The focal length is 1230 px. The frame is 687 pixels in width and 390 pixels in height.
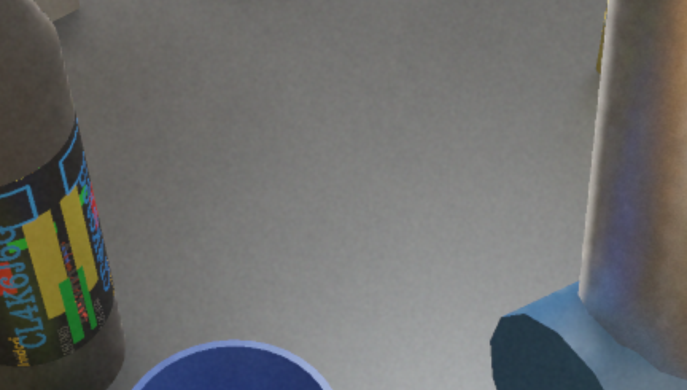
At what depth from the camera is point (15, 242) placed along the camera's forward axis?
0.481m

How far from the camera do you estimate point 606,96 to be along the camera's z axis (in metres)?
0.358

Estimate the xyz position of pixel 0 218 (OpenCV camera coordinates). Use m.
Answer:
(-0.134, 0.009, 0.470)

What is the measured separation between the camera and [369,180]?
67.3 centimetres

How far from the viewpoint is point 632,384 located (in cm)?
39.2

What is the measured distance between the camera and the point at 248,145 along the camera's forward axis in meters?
0.694

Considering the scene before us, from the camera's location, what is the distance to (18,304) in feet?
1.660

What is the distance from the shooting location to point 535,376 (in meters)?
0.429

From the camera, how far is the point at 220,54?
75.3cm

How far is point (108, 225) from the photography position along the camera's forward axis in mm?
651
